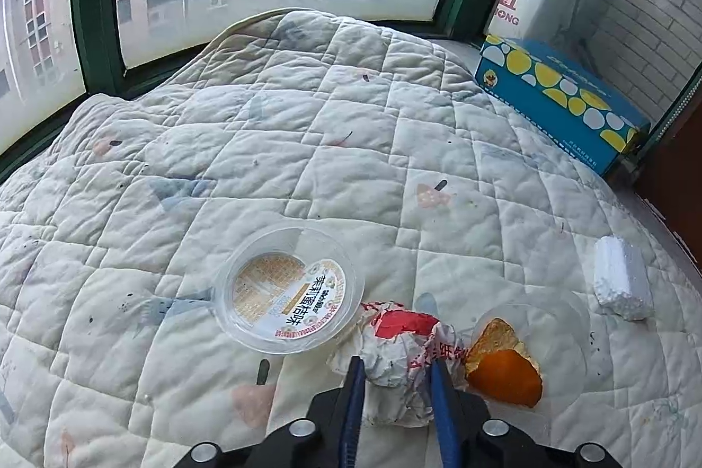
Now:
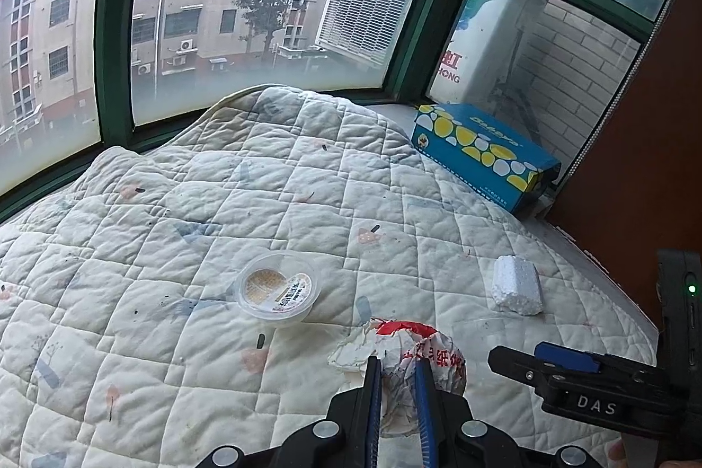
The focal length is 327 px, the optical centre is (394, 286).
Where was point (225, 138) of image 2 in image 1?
[234, 70]
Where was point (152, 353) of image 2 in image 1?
[111, 384]
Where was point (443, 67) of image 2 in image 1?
[500, 6]
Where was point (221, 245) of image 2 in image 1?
[212, 210]
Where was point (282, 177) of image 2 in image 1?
[307, 113]
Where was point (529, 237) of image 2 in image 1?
[622, 210]
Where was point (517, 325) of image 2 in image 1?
[623, 335]
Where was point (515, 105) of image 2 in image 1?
[577, 56]
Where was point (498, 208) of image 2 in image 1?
[587, 169]
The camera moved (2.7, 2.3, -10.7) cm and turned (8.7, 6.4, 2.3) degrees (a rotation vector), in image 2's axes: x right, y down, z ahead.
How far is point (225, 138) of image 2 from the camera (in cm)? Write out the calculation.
Same point in image 1: (234, 70)
Lens distortion: too large to triangulate
Depth by eye ≈ 38.6 cm
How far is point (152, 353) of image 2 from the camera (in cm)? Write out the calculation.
Same point in image 1: (111, 384)
Lens distortion: too large to triangulate
Depth by eye ≈ 19.8 cm
